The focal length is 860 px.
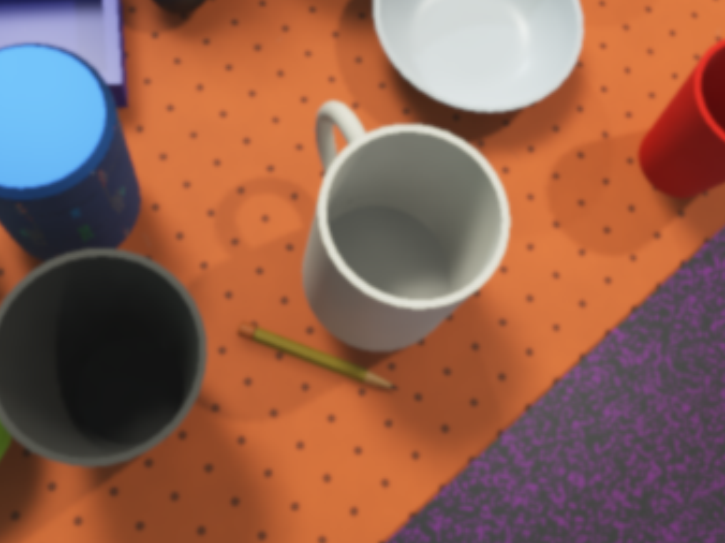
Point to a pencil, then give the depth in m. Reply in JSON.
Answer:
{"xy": [312, 355], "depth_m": 0.452}

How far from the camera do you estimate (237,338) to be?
0.456m

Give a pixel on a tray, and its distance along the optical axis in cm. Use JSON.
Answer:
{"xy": [22, 11], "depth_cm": 48.6}

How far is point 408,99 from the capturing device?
50.8cm

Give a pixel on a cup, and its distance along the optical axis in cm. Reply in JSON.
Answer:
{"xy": [95, 357], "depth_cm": 43.9}

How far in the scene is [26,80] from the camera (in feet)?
1.188

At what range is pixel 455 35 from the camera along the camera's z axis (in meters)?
0.519

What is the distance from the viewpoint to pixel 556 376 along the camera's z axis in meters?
0.475
